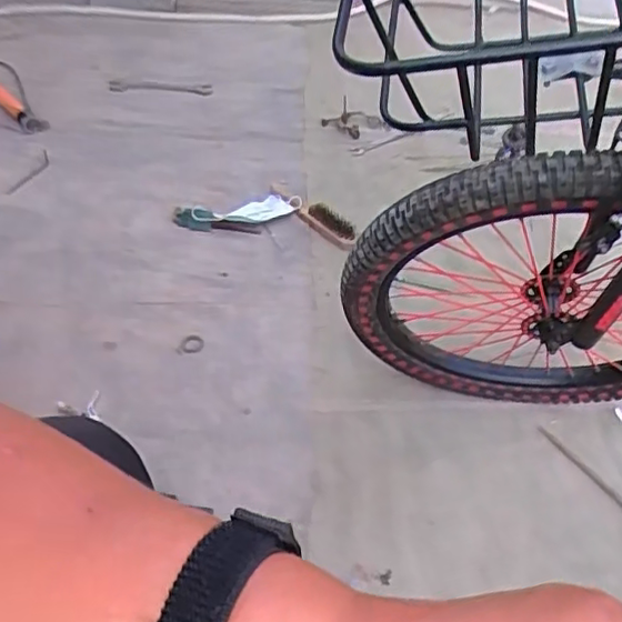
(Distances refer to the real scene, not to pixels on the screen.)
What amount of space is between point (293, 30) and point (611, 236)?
1520 mm

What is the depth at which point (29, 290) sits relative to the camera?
44.85 inches

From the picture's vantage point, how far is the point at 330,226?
121.9 centimetres

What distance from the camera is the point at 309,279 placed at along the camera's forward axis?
114.4 cm

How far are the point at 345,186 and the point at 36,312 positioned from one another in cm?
64.0

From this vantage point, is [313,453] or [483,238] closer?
[313,453]

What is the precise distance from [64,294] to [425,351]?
0.636 m

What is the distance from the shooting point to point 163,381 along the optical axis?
100.5 cm

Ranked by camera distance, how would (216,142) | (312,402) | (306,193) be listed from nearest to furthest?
(312,402) → (306,193) → (216,142)

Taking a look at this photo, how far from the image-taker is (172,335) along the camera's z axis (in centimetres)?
107.2

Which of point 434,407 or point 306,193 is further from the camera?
point 306,193

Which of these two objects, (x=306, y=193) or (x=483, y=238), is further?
(x=306, y=193)

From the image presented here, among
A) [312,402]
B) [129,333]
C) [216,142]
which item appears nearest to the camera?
[312,402]

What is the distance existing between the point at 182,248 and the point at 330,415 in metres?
0.463

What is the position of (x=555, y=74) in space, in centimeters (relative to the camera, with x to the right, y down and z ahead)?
(18.5, -17.8, 49.8)

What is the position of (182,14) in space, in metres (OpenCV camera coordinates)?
(-0.341, -0.786, 1.754)

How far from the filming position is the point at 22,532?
0.217 metres

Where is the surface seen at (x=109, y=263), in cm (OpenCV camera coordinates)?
(-36.5, -8.6, 119.6)

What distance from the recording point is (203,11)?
1.782m

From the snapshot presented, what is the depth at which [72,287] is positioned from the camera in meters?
1.162

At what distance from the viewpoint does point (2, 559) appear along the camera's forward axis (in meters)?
0.213

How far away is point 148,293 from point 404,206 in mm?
618

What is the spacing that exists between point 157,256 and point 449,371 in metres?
0.585
